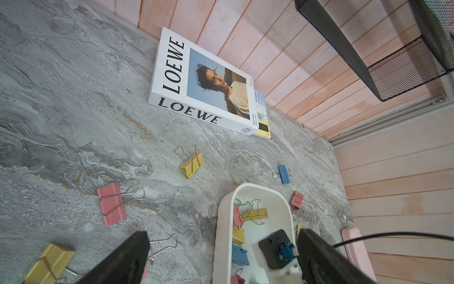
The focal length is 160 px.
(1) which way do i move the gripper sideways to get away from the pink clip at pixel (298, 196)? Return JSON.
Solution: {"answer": "left"}
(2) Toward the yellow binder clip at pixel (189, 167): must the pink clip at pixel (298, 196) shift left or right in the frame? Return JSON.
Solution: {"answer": "left"}
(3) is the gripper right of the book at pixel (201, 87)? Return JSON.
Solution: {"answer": true}
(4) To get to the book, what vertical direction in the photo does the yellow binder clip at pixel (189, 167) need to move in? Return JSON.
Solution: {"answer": "up"}
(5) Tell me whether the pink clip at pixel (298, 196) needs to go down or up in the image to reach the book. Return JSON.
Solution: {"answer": "up"}
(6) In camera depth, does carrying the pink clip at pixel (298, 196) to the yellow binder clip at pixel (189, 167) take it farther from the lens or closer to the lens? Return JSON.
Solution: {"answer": "closer"}
